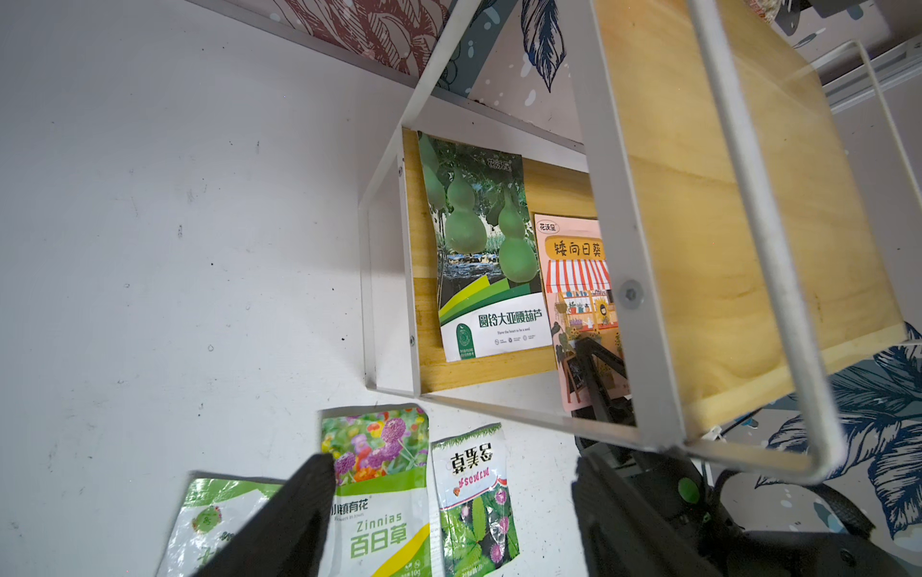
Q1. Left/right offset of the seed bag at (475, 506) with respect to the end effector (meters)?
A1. Right: 0.025m

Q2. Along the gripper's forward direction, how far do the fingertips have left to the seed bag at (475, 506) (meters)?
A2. Approx. 0.172m

